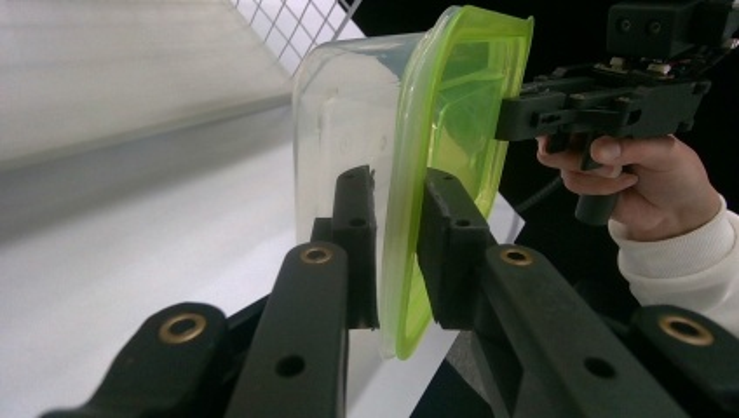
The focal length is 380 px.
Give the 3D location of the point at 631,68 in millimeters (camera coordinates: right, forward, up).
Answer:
(166, 238, 89)

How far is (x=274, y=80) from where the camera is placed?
1.279 feet

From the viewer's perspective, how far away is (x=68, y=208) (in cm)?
23.4

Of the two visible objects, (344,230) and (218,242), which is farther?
(218,242)

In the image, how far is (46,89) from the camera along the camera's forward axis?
249 mm

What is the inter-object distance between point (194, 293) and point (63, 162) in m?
0.12

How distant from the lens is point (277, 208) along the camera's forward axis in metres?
0.33

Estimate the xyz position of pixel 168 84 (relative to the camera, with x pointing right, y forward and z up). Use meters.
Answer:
(-0.165, 0.309, 0.103)

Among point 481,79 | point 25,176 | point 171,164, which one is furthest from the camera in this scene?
point 171,164

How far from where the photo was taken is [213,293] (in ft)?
0.85

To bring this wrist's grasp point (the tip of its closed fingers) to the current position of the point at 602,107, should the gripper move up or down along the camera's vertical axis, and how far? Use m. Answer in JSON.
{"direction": "up", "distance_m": 0.051}

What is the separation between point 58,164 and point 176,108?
0.299ft

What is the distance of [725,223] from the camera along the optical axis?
26.3cm

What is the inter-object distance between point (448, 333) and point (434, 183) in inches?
11.83

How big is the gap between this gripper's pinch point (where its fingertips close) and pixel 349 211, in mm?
19

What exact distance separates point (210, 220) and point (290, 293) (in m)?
0.24

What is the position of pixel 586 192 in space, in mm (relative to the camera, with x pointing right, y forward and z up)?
(154, 268, 12)

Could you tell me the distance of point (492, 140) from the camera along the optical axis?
206mm

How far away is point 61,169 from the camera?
0.24 m

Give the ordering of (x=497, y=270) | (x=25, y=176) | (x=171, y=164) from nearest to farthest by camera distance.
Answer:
1. (x=497, y=270)
2. (x=25, y=176)
3. (x=171, y=164)

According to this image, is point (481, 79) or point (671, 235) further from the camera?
point (671, 235)

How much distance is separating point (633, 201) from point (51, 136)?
0.40 m

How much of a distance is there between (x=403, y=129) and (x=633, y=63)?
0.747 ft

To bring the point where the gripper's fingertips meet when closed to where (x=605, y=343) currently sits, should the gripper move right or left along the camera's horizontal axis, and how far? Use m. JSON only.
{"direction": "right", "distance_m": 0.029}

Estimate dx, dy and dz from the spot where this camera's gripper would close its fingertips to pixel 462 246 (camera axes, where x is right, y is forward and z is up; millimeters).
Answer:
(16, -25, -13)

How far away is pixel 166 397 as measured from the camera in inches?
1.85

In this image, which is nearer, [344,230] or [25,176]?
[344,230]
